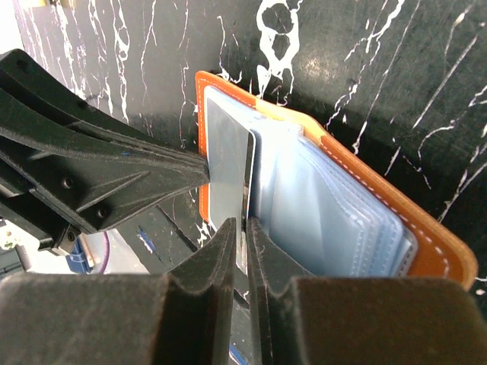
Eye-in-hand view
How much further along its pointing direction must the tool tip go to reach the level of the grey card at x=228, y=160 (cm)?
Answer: Approx. 2.8 cm
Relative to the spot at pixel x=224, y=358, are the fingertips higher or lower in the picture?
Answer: Higher
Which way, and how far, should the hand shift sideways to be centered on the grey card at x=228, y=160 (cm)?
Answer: Left 0.6 cm
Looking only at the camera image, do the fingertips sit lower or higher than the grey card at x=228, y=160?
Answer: Lower
